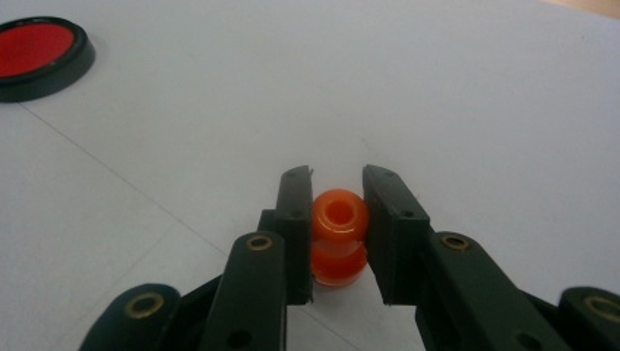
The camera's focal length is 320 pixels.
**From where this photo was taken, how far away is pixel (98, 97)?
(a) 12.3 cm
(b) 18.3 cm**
(b)

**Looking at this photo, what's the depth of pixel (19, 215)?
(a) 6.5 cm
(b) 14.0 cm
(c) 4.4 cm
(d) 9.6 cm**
(b)

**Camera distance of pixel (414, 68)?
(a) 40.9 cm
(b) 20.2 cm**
(b)

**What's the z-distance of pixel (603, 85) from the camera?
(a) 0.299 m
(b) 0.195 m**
(b)

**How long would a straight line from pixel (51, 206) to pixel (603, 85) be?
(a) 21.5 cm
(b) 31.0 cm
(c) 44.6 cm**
(b)

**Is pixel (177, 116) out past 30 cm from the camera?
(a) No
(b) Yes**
(a)

